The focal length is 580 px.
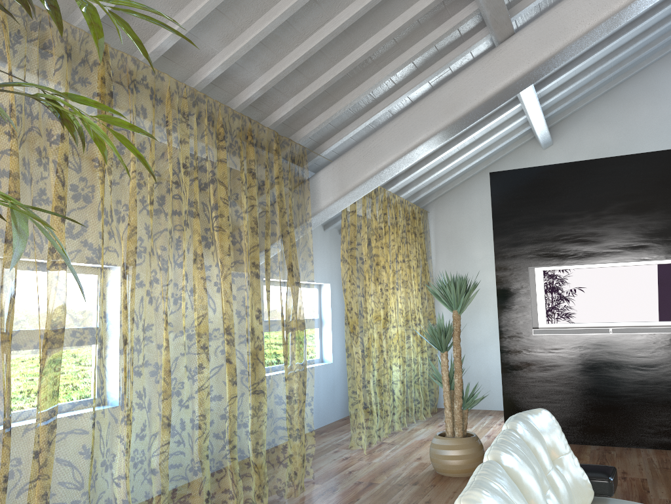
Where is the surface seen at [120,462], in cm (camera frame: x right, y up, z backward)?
(-244, -239, -661)

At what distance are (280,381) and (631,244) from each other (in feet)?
17.8

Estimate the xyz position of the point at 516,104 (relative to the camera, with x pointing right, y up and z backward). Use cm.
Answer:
(188, 153, -605)

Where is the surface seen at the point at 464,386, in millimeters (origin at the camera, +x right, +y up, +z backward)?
(1639, -1714, -7395)

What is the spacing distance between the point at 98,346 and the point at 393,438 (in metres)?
3.27

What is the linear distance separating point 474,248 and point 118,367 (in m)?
4.73

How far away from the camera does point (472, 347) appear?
7.40 metres

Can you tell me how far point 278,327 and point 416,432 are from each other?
3.67m

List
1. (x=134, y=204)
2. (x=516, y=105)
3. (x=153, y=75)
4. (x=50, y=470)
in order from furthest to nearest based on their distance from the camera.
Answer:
(x=134, y=204), (x=153, y=75), (x=50, y=470), (x=516, y=105)

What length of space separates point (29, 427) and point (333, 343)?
355 cm

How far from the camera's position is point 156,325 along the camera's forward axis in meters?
7.51

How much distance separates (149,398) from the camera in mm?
7343

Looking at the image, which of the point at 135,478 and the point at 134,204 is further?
the point at 134,204

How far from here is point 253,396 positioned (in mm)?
11021

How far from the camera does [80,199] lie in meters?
7.56

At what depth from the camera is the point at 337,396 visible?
6880 millimetres

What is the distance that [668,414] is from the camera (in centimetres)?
499

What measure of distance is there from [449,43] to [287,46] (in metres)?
1.48

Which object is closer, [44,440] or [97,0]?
[97,0]

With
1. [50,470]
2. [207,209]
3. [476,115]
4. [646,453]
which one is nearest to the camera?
[476,115]

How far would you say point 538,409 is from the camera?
254 centimetres

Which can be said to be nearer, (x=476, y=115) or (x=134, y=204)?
(x=476, y=115)

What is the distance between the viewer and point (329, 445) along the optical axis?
18.1ft
